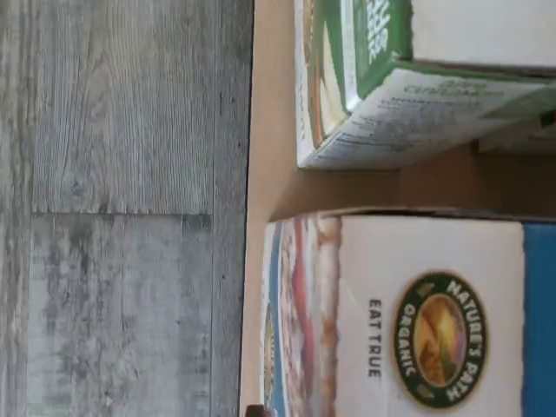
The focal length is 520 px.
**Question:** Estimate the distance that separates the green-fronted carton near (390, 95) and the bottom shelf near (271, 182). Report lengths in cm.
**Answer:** A straight line from the green-fronted carton near (390, 95) to the bottom shelf near (271, 182) would be 18.2 cm long.

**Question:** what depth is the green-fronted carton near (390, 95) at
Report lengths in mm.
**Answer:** The camera sees the green-fronted carton near (390, 95) at a depth of 141 mm.

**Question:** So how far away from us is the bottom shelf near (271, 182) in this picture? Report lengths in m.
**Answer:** The bottom shelf near (271, 182) sits 0.319 m from the camera.

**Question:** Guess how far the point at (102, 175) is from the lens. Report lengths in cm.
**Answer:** Measured from the camera, the point at (102, 175) is 39.2 cm away.

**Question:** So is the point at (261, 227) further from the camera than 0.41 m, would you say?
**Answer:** No

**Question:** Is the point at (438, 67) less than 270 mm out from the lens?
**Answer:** Yes

